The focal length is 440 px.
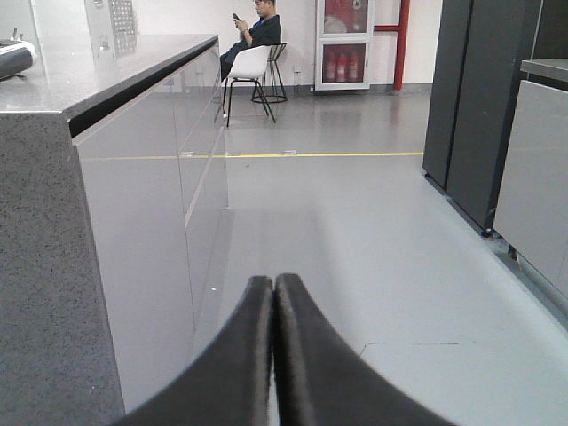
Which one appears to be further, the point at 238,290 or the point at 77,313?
the point at 238,290

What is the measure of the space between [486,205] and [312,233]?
824 mm

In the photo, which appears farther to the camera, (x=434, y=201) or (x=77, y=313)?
(x=434, y=201)

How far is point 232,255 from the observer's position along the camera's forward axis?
198.7 cm

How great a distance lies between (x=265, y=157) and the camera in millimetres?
3349

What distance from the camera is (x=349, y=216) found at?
7.720 ft

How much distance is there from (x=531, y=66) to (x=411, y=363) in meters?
1.20

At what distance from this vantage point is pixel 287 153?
3.44 meters

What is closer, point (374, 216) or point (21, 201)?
point (21, 201)

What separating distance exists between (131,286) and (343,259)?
134.1 cm

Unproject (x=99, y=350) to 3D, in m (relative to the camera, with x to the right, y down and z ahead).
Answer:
(-0.247, 0.224, 0.630)

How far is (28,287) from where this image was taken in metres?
0.58

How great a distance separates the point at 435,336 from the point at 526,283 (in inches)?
21.67

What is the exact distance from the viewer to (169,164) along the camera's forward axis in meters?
1.00

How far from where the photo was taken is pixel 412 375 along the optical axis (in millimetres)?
1318

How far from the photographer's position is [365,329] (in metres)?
1.51

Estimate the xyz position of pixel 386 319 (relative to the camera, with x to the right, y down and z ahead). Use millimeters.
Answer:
(401, 450, 1559)

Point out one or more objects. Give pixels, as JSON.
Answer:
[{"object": "seated person", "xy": [258, 30]}, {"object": "speckled countertop", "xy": [81, 74]}]
